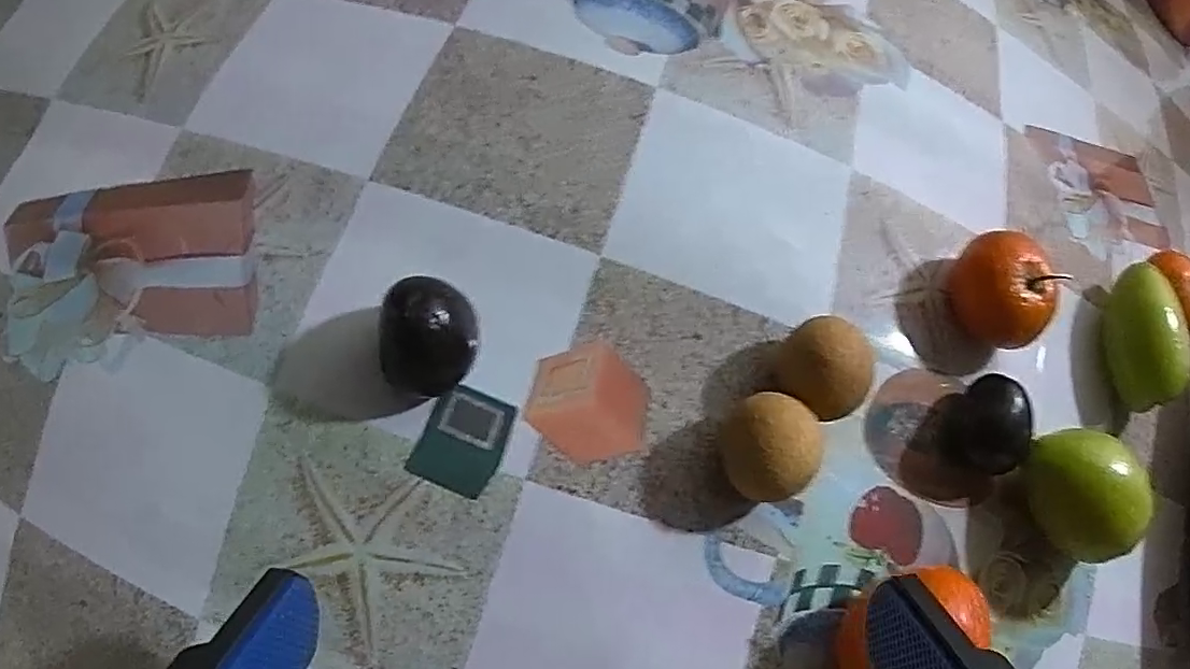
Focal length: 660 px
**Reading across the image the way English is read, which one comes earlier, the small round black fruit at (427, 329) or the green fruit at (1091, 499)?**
the small round black fruit

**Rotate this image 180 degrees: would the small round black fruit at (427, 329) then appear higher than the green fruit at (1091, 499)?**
no

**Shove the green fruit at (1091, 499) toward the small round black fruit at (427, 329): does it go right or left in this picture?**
left

